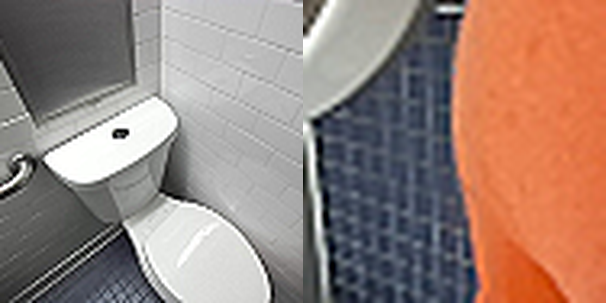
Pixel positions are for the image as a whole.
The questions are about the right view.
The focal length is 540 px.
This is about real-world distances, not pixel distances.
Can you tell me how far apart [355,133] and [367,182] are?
93 mm

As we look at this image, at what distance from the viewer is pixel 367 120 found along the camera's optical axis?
100.8 cm

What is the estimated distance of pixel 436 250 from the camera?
3.171 feet

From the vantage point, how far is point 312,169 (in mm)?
1142

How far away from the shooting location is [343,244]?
1.15m

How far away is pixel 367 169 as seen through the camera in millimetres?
1041

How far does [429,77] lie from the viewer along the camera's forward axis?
34.47 inches

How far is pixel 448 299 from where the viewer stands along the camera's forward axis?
0.98m

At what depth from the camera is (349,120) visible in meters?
1.04

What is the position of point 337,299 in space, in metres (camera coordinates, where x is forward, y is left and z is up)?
(1.213, 0.232, -0.304)

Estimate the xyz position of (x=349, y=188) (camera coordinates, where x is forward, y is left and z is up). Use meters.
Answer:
(1.090, 0.190, -0.068)
